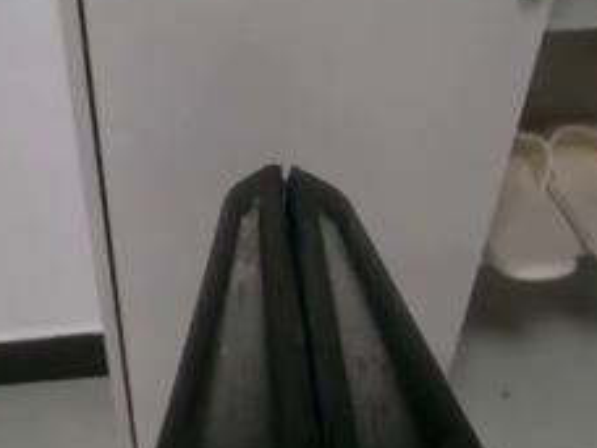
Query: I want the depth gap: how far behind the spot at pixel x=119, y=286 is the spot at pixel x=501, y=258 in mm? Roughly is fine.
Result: 153 mm
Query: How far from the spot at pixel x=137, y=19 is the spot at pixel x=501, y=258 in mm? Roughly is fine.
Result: 372 mm
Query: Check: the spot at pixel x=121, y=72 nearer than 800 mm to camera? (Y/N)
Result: Y
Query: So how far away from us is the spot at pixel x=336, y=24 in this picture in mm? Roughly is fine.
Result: 441 mm
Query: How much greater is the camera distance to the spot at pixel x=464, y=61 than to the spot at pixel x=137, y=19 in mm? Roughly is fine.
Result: 67 mm
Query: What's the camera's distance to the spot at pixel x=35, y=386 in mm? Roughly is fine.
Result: 979 mm
